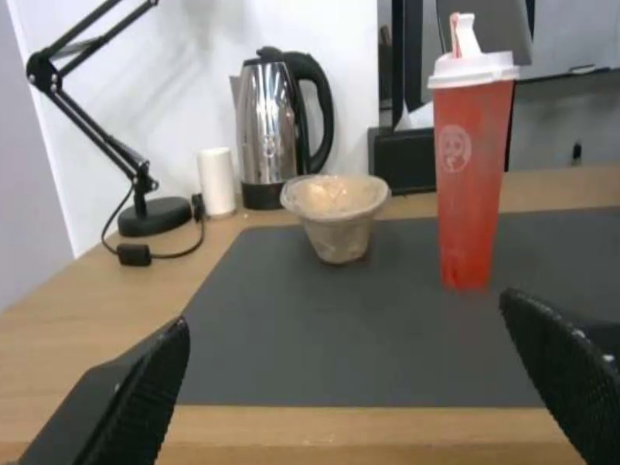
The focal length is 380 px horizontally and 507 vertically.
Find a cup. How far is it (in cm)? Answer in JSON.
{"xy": [472, 82], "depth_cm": 35.4}
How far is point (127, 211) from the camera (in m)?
0.780
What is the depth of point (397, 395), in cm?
30.4
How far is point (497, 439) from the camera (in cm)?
25.8
